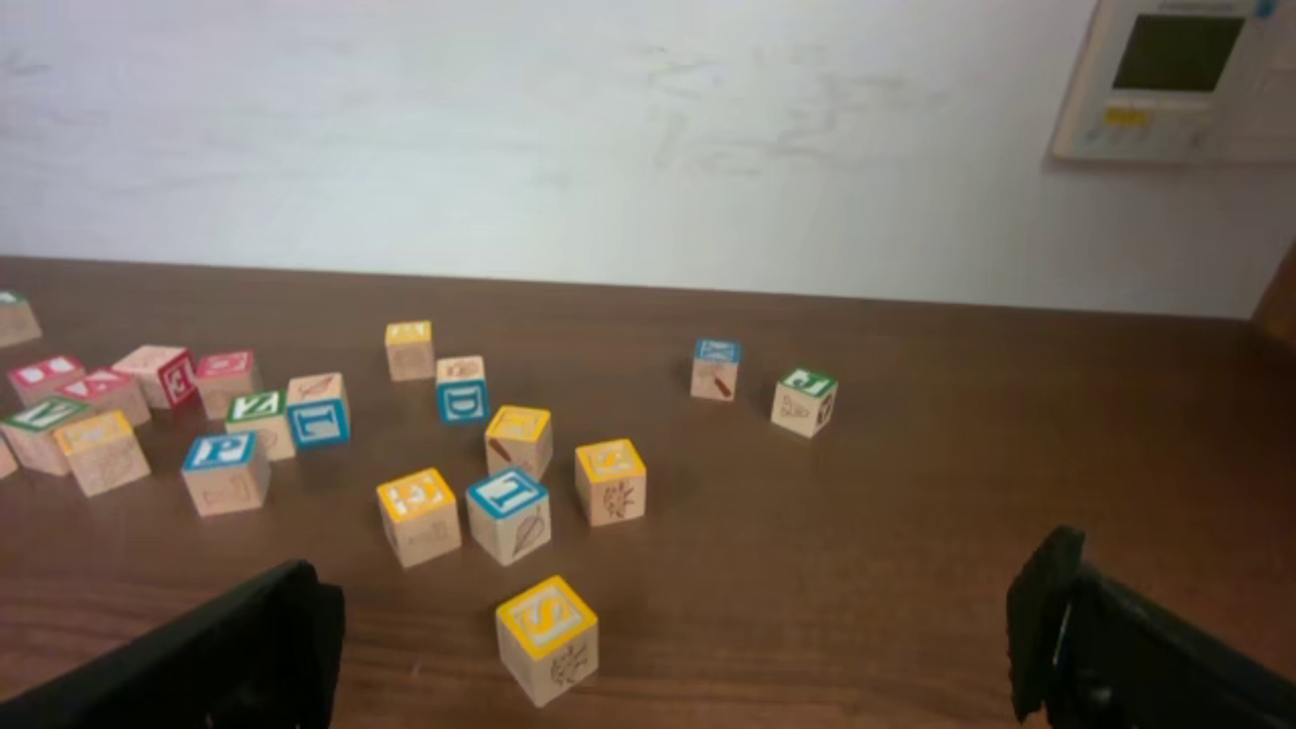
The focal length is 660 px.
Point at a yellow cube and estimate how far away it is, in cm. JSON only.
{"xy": [610, 464], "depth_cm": 34.6}
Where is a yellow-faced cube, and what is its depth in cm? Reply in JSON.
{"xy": [547, 620], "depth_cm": 25.8}
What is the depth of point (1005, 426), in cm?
45.1
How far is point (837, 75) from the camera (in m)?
0.54
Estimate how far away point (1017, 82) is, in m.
0.53
